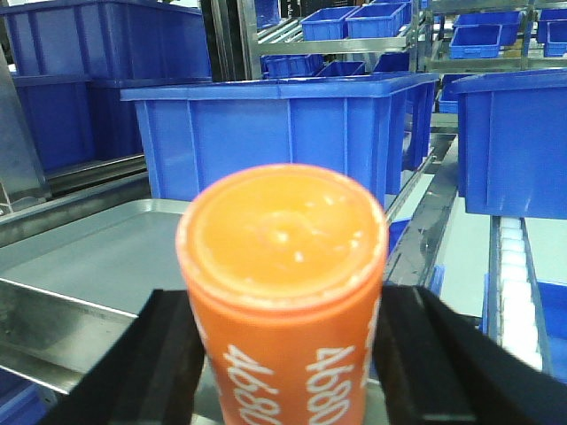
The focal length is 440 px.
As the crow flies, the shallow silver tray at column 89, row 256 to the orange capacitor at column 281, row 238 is 44.3 cm.
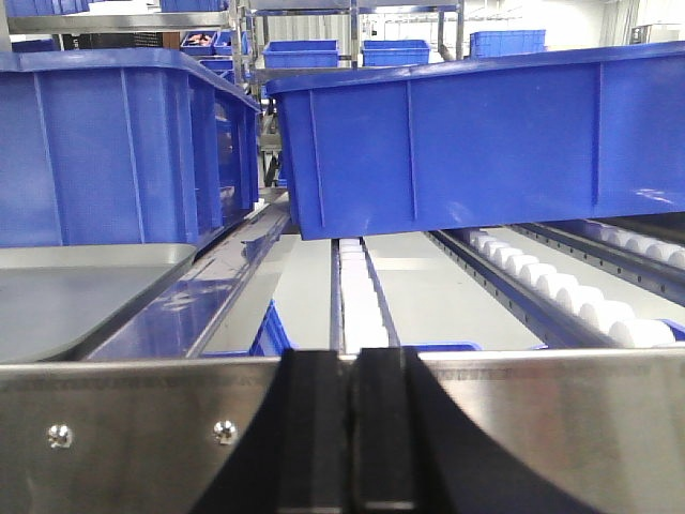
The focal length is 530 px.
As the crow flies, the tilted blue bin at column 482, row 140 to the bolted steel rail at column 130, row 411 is 45.9 cm.
